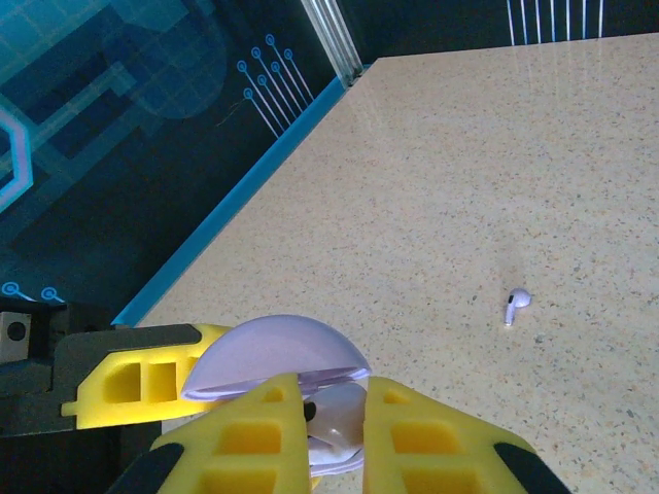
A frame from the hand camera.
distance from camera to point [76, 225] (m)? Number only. 0.554
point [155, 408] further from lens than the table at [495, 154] No.
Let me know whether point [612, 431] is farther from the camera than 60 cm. No.
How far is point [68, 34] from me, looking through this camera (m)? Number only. 0.495
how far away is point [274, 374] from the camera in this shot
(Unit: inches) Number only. 3.7
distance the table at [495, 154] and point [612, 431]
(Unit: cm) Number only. 30.5
